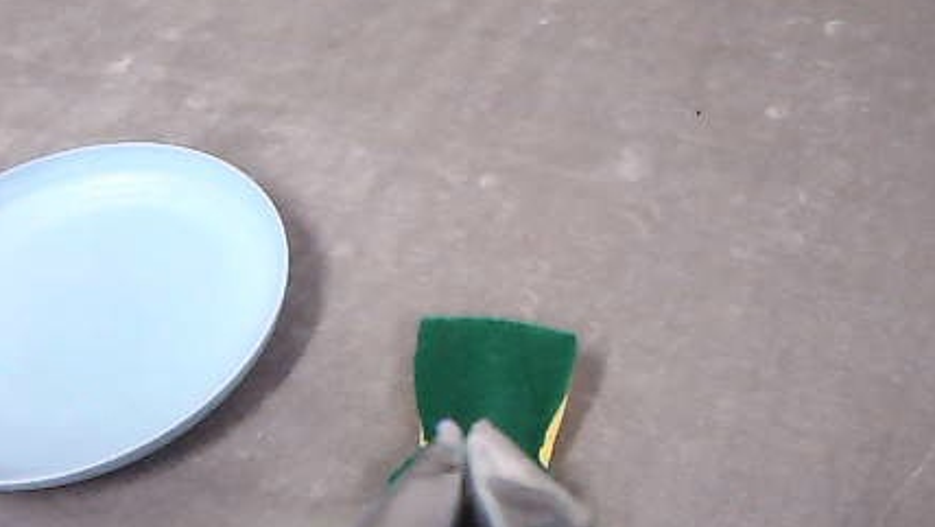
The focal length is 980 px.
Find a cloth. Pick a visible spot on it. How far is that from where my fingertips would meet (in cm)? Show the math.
Where the fingertips would meet: at (466, 456), depth ≈ 13.4 cm
Cloth: at (494, 375), depth ≈ 39.3 cm
Forward = object depth − fingertip depth = 39.3 − 13.4 = 25.9 cm
Right of the fingertips ≈ 1.1 cm
Down from the fingertips ≈ 1.8 cm
Straight-line distance = √(forward² + right² + down²) = √(25.9² + 1.1² + 1.8²) = 26.0 cm
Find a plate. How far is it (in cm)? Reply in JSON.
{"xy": [68, 309], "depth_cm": 47.1}
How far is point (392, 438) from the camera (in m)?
0.419
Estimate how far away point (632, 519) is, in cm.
38.6
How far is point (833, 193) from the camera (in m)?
0.490
